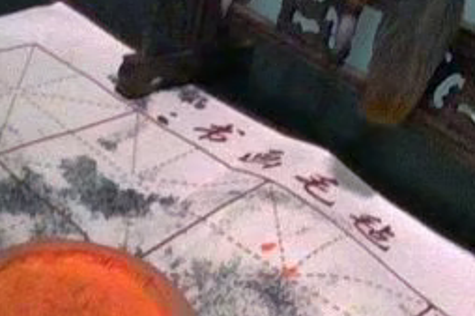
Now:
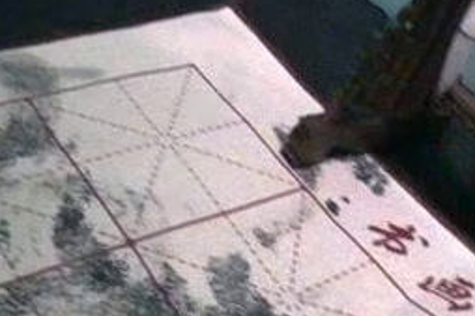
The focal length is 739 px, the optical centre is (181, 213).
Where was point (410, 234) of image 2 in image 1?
[229, 129]
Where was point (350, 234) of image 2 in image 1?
[179, 134]
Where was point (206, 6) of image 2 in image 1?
[40, 3]
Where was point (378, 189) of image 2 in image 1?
[200, 105]
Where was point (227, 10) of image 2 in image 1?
[58, 4]
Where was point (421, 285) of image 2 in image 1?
[241, 158]
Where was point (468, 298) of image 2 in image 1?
[278, 159]
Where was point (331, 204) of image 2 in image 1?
[162, 118]
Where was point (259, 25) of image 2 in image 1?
[87, 11]
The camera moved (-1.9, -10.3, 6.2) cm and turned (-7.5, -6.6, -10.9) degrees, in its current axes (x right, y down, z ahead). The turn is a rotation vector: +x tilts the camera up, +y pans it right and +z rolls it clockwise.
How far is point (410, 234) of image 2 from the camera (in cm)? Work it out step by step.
In image 1: (229, 129)
Lens distortion: small
With the camera's turn undone = (229, 129) rotated by (7.5, 6.6, 10.9) degrees = (342, 47)
Shift in y = 47 - 234 = -187 px
Pixels from centre = 47 - 213 = -166 px
Depth = (focal length * move down - pixels from centre * move ahead) / shift = (739 * (-10.3) - (-166) * 6.2) / (-187) = (-7611.7 - (-1029.2)) / (-187) = -6582.5 / (-187) = 35.2 cm
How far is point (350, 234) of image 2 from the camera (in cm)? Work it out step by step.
In image 1: (179, 134)
Lens distortion: small
With the camera's turn undone = (179, 134) rotated by (7.5, 6.6, 10.9) degrees = (290, 43)
Shift in y = 43 - 234 = -191 px
Pixels from centre = 43 - 213 = -170 px
Depth = (focal length * move down - pixels from centre * move ahead) / shift = (739 * (-10.3) - (-170) * 6.2) / (-191) = (-7611.7 - (-1054)) / (-191) = -6557.7 / (-191) = 34.3 cm
